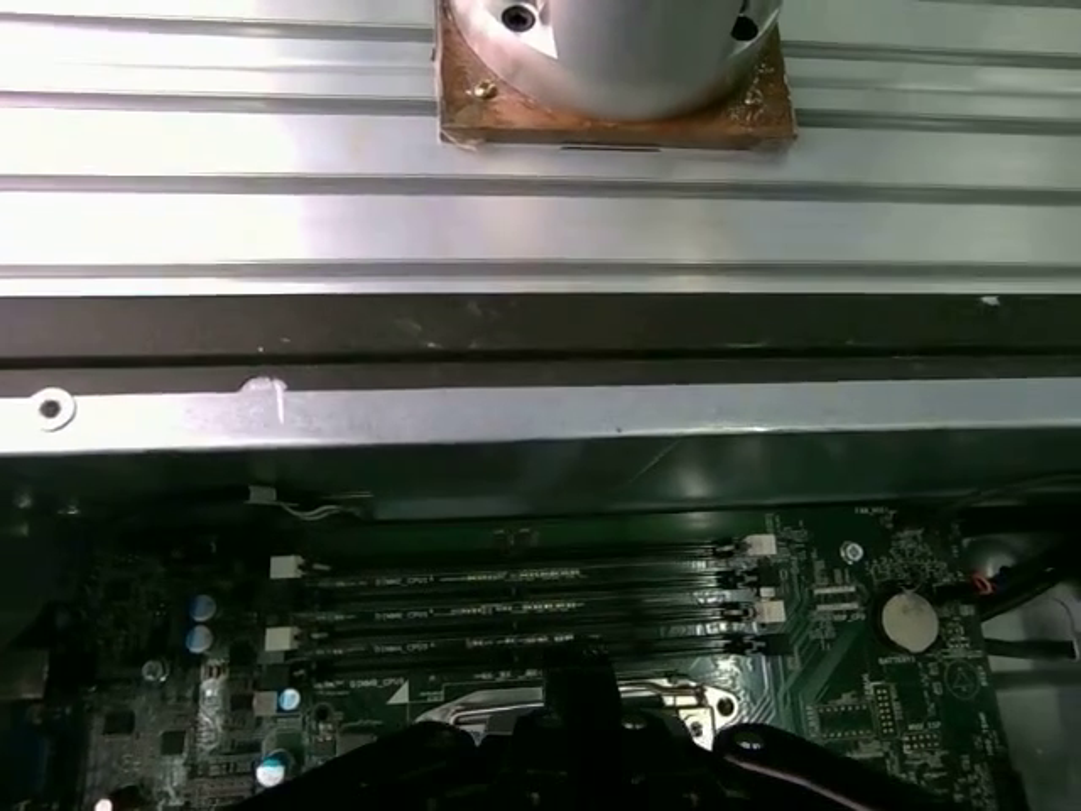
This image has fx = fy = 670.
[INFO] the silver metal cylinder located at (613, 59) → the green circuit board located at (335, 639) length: 23.3 centimeters.
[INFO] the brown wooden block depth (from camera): 28.2 centimeters.
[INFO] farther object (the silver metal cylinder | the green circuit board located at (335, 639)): The silver metal cylinder.
